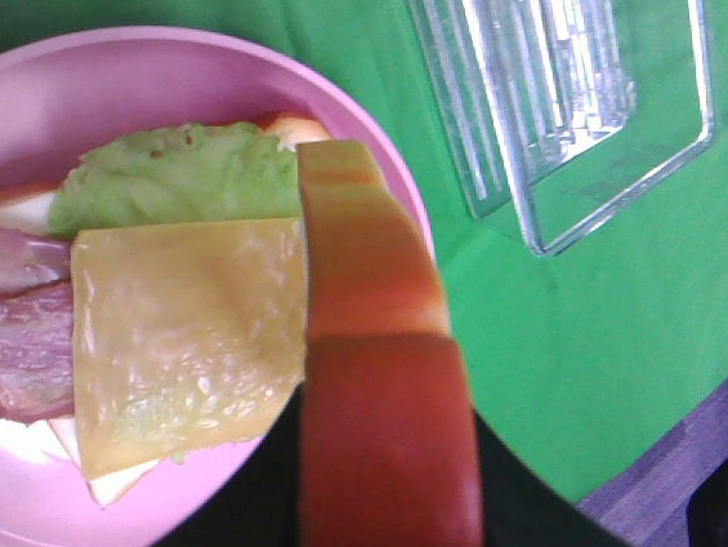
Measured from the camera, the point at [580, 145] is 336 millimeters away.
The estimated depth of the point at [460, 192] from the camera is 304 millimeters.
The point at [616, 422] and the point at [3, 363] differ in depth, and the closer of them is the point at [3, 363].
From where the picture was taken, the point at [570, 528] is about 72 millimeters away.
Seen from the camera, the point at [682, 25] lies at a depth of 309 millimeters.
